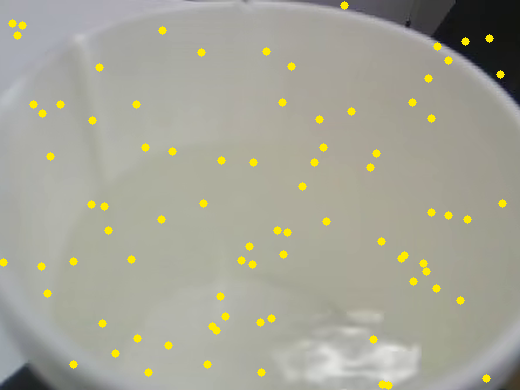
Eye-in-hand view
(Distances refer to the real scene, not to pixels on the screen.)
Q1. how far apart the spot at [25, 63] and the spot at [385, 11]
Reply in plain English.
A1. That's roughly 1.468 m.

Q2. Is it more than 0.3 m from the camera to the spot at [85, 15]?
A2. yes

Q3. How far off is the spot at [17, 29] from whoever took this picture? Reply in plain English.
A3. Roughly 0.530 m.

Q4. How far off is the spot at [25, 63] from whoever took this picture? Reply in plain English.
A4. Roughly 0.479 m.

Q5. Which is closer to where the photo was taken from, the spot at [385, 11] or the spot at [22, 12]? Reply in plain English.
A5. The spot at [22, 12] is closest.

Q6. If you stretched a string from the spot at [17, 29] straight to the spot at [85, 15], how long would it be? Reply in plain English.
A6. They're about 0.067 m apart.

